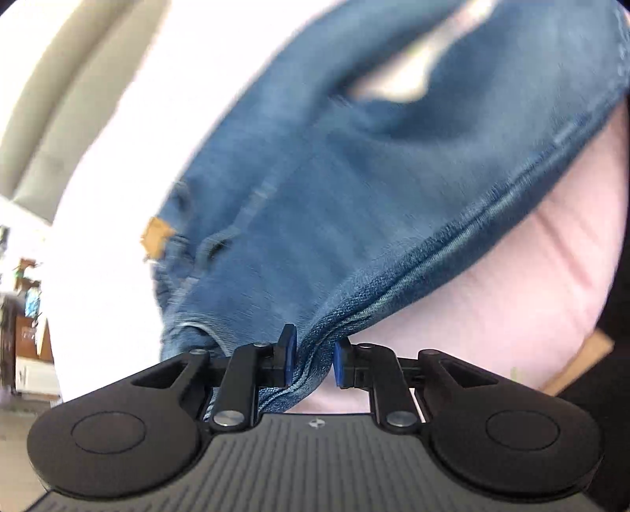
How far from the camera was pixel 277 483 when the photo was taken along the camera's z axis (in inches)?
1.67

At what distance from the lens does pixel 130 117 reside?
559 millimetres

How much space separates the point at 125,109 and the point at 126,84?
0.306 m

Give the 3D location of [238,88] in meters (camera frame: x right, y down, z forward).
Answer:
(-0.110, -0.225, 0.330)

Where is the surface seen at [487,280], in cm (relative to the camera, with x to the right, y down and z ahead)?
(9.9, 1.2, 15.7)

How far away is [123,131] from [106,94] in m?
0.471

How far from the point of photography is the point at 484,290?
0.157m

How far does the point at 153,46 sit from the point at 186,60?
0.440 m

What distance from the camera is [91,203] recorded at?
55.9cm

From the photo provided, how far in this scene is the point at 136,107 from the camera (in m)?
0.559

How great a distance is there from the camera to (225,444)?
0.052m

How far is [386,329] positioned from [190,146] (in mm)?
340

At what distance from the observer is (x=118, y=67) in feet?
2.310

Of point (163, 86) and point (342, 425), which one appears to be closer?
point (342, 425)

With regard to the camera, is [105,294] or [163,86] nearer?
[105,294]

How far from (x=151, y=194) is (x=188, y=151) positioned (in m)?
0.092

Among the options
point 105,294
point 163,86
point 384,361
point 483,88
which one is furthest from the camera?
point 163,86

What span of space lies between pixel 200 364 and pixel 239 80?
383mm

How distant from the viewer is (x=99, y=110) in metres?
0.767

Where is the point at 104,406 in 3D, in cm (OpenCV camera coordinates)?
(-5.5, 3.7, 5.2)

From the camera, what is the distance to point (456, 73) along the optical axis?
6.38 inches

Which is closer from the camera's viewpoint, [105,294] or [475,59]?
[475,59]

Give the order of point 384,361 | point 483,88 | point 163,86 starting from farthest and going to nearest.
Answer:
point 163,86 → point 483,88 → point 384,361
